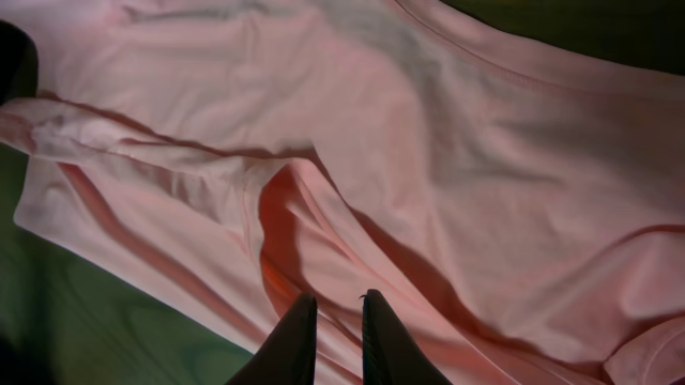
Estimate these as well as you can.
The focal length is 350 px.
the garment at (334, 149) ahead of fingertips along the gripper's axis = 14.1 cm
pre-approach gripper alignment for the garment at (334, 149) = 0.4 cm to the left, 0.3 cm up
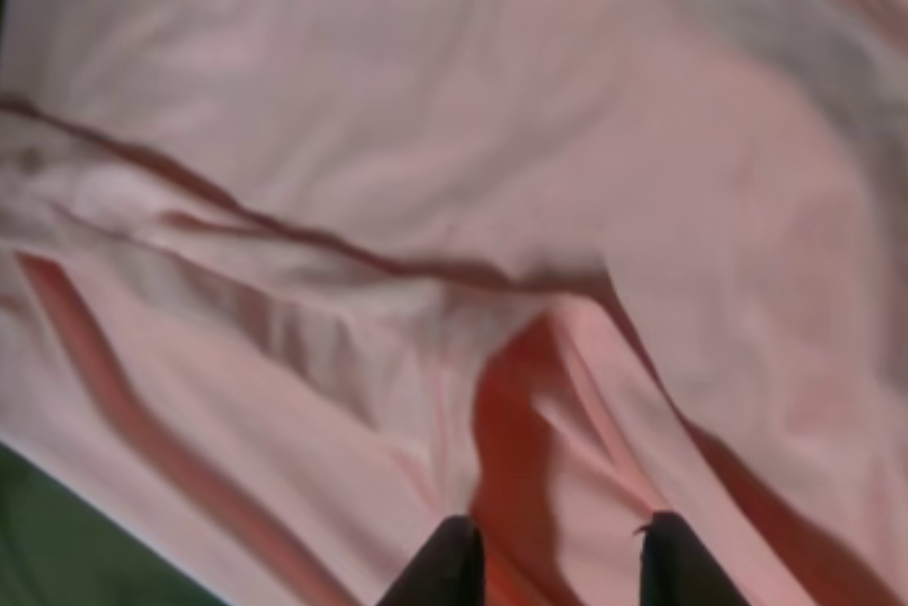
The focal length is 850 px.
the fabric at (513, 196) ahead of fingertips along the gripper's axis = 17.2 cm
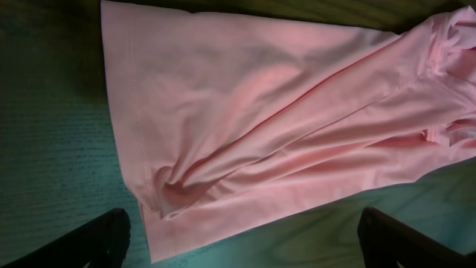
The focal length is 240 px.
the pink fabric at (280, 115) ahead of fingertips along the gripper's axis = 12.5 cm
